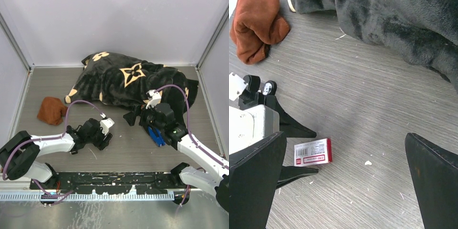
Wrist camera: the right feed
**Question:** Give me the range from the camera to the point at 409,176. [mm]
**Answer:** 287 mm.

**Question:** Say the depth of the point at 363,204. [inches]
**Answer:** 12.1 in.

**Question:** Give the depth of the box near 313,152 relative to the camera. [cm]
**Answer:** 36.7 cm.

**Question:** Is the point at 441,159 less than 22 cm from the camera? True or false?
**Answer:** True.

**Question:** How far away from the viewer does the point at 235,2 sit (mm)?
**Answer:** 661 mm.

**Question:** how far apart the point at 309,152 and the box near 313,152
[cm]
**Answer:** 0.9 cm.

